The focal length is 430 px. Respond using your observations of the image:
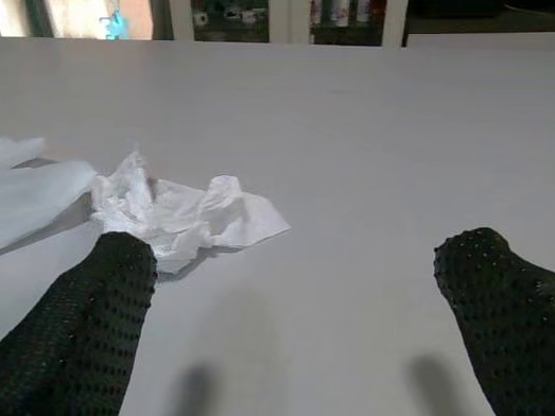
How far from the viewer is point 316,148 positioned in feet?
0.969

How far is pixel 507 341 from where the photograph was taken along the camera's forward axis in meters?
0.078

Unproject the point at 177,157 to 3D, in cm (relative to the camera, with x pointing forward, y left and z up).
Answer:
(28.4, 6.6, 3.3)

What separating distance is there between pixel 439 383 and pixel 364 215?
0.099 meters

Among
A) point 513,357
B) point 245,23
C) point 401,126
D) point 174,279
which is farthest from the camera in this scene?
point 245,23

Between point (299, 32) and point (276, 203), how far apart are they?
1034 millimetres

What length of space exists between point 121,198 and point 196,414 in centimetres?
11.3

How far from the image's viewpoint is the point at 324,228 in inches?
8.41

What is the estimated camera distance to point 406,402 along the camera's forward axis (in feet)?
0.436

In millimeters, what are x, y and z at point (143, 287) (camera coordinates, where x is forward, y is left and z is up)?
(92, 29, -17)

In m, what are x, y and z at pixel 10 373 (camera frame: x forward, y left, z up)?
(0.057, 0.036, -0.022)

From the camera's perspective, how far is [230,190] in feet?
0.706

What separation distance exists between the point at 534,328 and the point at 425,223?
148mm

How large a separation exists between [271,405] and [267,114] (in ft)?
0.859

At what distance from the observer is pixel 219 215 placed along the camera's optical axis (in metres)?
0.200

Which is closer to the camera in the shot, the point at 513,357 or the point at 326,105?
the point at 513,357

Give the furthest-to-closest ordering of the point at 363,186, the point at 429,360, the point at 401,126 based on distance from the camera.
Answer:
1. the point at 401,126
2. the point at 363,186
3. the point at 429,360

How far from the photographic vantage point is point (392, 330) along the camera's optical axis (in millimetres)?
157

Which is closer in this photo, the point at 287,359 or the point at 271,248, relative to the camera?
the point at 287,359

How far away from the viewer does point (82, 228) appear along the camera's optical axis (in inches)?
8.51

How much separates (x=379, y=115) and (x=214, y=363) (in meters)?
0.264

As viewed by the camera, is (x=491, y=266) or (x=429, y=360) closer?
(x=491, y=266)

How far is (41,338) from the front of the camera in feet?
0.202
